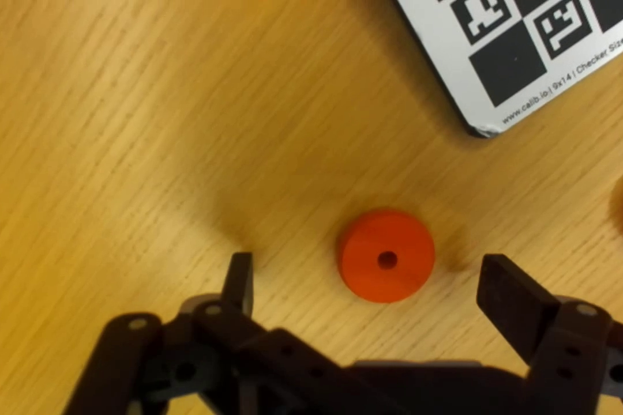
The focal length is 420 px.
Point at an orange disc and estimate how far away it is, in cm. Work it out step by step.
Pixel: (387, 246)
Edge pixels: (338, 256), (434, 256)
Apparent span = 434 - 338 = 96 px
Actual span ≈ 3.5 cm
Depth = focal length * actual span / apparent span = 420 * 3.5 / 96 = 15.3 cm
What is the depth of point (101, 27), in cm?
14.3
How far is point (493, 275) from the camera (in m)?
0.15
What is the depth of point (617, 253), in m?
0.17
